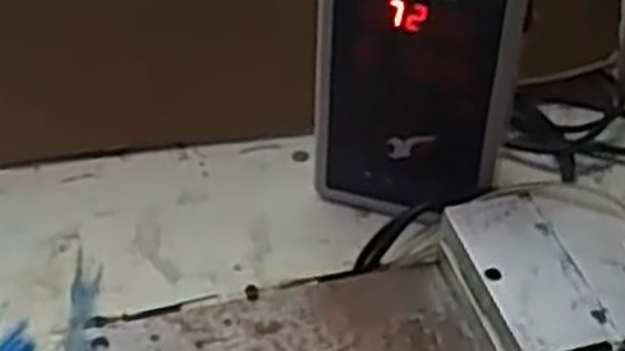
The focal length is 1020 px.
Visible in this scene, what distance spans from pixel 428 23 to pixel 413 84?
4.2 cm

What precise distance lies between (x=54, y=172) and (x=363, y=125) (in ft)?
0.66

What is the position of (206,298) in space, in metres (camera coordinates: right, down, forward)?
(-0.058, 0.068, 0.570)

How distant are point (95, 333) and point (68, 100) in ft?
0.60

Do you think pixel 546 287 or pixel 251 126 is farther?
pixel 251 126

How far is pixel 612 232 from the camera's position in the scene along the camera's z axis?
544 mm

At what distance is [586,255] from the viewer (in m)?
0.53

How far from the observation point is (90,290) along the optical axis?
57.4 centimetres

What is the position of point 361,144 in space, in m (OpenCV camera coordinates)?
(0.029, -0.018, 0.600)

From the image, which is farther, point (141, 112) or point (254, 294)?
point (141, 112)

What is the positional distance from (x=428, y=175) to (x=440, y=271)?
0.06m

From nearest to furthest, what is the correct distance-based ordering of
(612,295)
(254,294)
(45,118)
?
(612,295), (254,294), (45,118)

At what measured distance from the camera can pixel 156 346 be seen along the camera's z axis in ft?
1.74

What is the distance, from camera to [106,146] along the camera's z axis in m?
0.67

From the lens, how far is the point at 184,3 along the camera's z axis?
0.67m

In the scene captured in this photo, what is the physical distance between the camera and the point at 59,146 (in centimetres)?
65.9

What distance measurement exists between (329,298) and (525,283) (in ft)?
0.36

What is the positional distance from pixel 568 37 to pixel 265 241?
0.883 feet

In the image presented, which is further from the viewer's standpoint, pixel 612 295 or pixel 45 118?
pixel 45 118

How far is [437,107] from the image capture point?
566mm

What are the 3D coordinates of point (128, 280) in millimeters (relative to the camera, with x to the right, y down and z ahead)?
(-103, 59, 582)

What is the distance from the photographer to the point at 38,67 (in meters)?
0.65

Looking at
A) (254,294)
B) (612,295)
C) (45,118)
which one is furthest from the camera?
(45,118)
